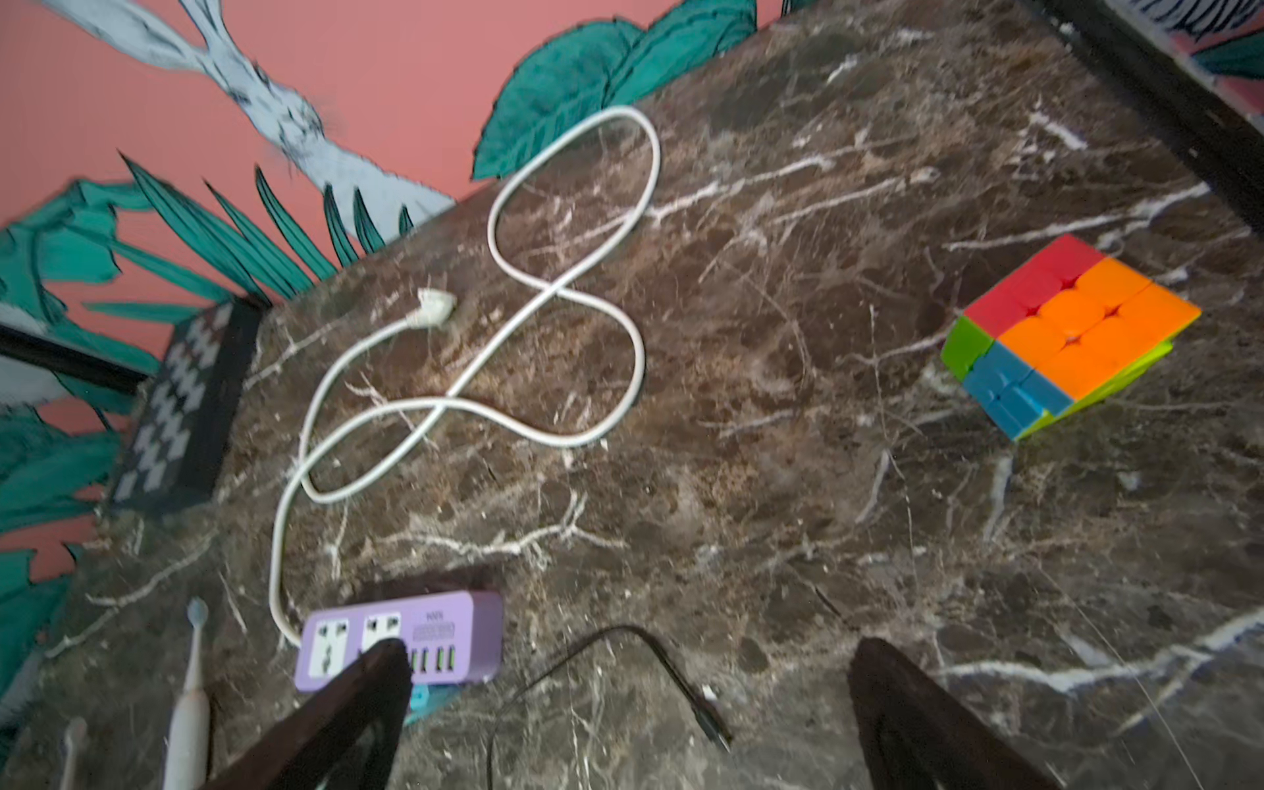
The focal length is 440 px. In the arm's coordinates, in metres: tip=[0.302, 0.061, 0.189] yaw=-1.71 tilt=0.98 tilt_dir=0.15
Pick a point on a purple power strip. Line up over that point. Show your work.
Purple power strip: at (449, 627)
Going straight down, the gripper lands at: (757, 650)
Gap right in the image ≈ -0.186 m
Gap up in the image ≈ 0.010 m
Image right, in the arm's axes = (cos(yaw), sin(yaw)) = (cos(-1.71), sin(-1.71)) = (-0.139, -0.990)
Image up, in the arm's axes = (-sin(yaw), cos(yaw)) = (0.990, -0.139)
Move = gap right × image right + gap up × image up = -0.186 × (-0.139, -0.990) + 0.010 × (0.990, -0.139) = (0.036, 0.183) m
Goal = tip + move = (0.302, 0.061) + (0.036, 0.183) = (0.338, 0.244) m
Length of the move = √(0.036² + 0.183²) = 0.187 m
Lined up to begin with (within 0.02 m)? 0.187 ≥ 0.02, so no
